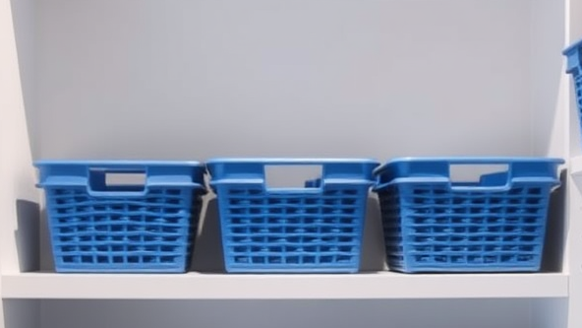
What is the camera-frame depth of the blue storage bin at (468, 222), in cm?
197.5
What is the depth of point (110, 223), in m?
1.925
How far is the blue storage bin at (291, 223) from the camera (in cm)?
194.1
